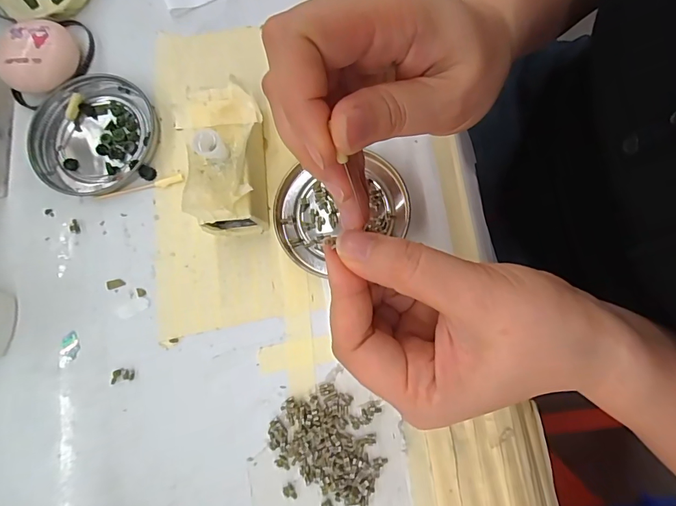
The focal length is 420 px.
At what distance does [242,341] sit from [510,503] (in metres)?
0.17

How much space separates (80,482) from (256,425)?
0.334ft

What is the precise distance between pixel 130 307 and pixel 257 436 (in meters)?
0.11

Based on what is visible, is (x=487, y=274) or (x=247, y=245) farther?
(x=247, y=245)

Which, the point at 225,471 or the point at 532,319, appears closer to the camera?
the point at 532,319

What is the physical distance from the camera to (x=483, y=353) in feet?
0.51

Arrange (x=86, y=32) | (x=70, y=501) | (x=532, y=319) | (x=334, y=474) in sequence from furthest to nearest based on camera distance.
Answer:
(x=86, y=32) → (x=70, y=501) → (x=334, y=474) → (x=532, y=319)

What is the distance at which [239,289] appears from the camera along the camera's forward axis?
0.27 m

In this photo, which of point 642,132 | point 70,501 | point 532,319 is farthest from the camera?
point 70,501

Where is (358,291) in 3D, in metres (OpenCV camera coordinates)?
(0.009, 0.015, 0.167)

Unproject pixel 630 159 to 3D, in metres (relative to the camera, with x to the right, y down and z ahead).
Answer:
(0.145, -0.046, 0.190)

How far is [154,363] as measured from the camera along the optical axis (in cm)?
27.0

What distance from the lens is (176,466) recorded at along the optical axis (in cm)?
26.1

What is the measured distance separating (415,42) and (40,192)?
0.863 feet

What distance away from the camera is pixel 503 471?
0.739 feet

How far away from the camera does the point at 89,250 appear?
28.6cm

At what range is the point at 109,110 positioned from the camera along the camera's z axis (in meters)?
0.29

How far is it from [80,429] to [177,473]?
0.06 metres

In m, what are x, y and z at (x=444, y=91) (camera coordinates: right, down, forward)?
(0.041, -0.061, 0.152)

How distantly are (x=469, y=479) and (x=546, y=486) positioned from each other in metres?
0.04

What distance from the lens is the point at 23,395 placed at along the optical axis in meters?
0.28

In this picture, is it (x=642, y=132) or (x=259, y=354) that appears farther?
(x=259, y=354)

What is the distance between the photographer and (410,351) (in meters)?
0.17
